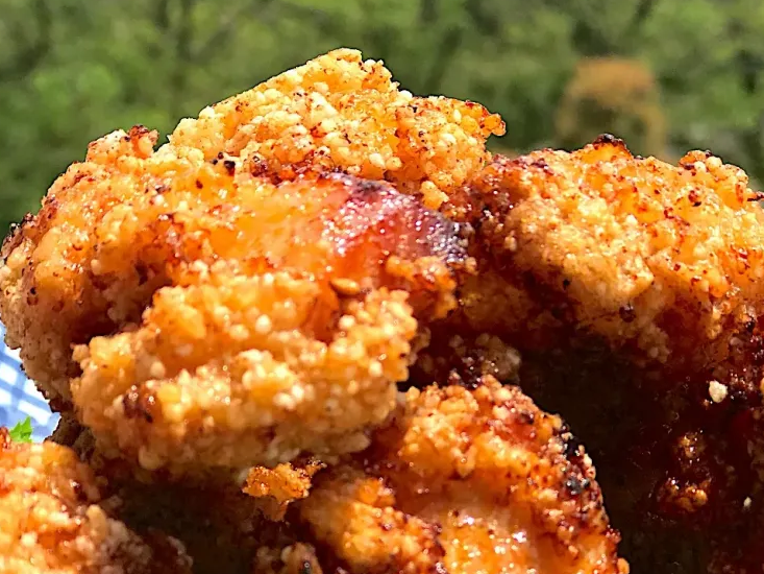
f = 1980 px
Prompt: Hey, how wide's the fried chicken piece seen at [244, 269]?
Response: 0.05 metres

Prompt: Can you tell how far the fried chicken piece seen at [244, 269] is from the camera?
Response: 0.23 metres

